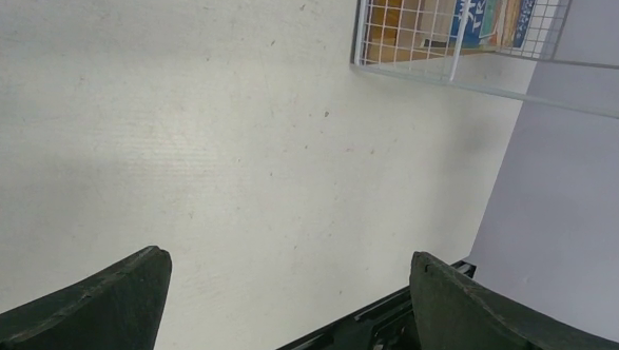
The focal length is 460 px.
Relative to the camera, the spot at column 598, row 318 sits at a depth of 774 mm.
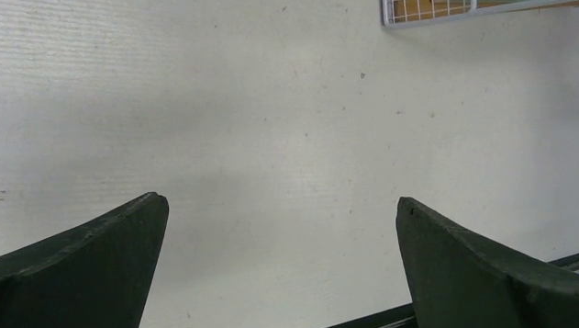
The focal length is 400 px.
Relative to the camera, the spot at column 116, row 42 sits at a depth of 228 mm.
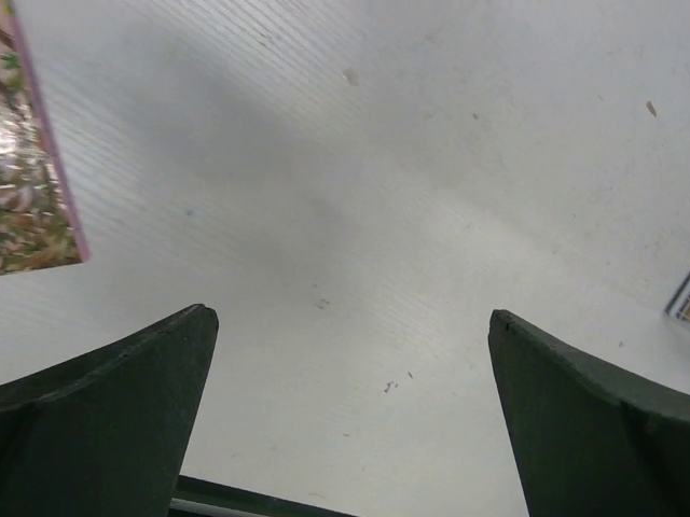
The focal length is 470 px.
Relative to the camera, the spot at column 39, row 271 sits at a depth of 214 mm.
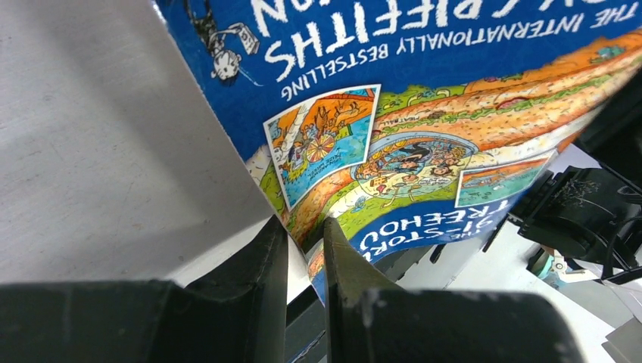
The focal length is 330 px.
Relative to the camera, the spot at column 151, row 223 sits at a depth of 111 mm.
